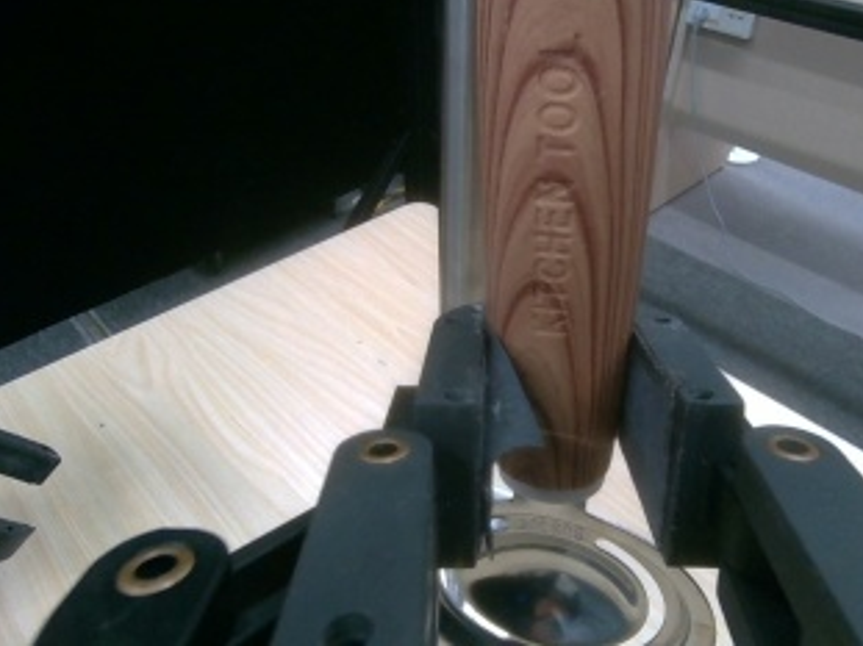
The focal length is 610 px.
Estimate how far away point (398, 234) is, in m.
0.643
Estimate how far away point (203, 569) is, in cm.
5.7
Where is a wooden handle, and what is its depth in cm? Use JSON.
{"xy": [573, 37], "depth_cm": 7.3}
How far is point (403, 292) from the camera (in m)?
0.572
